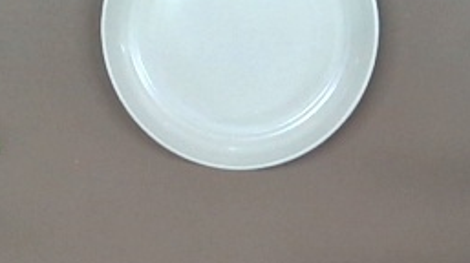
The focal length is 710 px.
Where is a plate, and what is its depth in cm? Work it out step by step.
Position in the image: (238, 4)
Edge pixels: (101, 28), (377, 28)
Size in pixels = 377 − 101 = 276 px
True size ≈ 19.8 cm
Distance from the camera = focal length × true size ÷ size in pixels = 710 × 19.8 ÷ 276 = 50.9 cm
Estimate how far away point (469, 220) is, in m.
0.561
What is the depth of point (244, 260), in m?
0.583
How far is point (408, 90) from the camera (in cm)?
53.5
